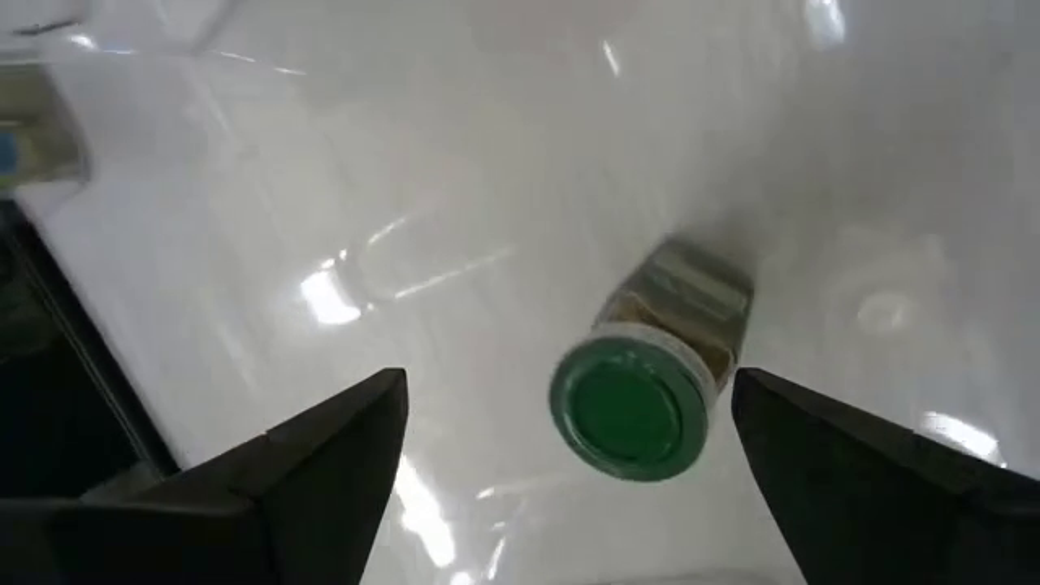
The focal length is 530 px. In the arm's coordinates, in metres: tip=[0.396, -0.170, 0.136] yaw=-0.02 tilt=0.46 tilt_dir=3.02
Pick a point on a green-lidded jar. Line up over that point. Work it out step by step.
Green-lidded jar: at (641, 379)
Where the gripper would land: (627, 326)
Error right in the image: about 0.007 m
Error up in the image: about -0.010 m
Image right, in the arm's axes = (cos(yaw), sin(yaw)) = (cos(-0.02), sin(-0.02)) = (1.000, -0.020)
Image up, in the arm's axes = (-sin(yaw), cos(yaw)) = (0.020, 1.000)
Move = error right * image right + error up * image up = 0.007 * (1.000, -0.020) + (-0.010) * (0.020, 1.000) = (0.007, -0.010) m
Target = tip + move = (0.396, -0.170) + (0.007, -0.010) = (0.403, -0.180) m
Distance to move = sqrt(0.007^2 + (-0.010)^2) = 0.012 m
Lined up before the move (within 0.02 m)? 0.012 < 0.02, so yes
